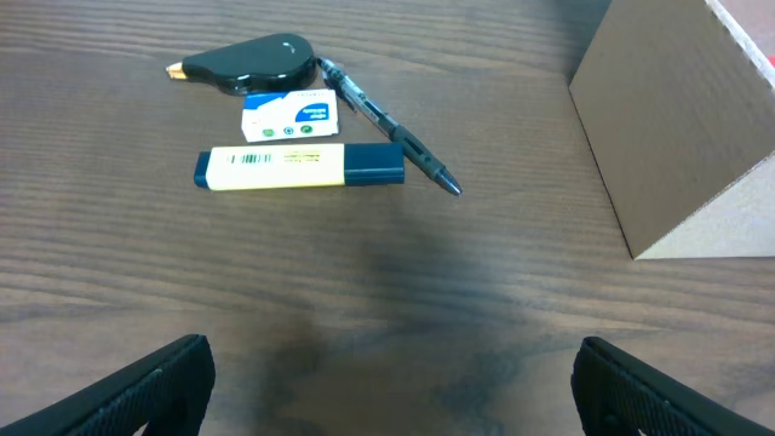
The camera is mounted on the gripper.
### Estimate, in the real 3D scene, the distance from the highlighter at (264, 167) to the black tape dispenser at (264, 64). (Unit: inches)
Close to 3.3 in.

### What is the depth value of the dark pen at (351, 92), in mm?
I'd estimate 255 mm.

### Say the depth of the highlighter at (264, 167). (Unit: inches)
I'd say 8.4 in.

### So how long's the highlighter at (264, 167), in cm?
That's around 11.4 cm.

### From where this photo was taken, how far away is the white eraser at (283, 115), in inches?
Maybe 9.2 in.

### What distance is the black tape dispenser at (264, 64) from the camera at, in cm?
25.3 cm from the camera.

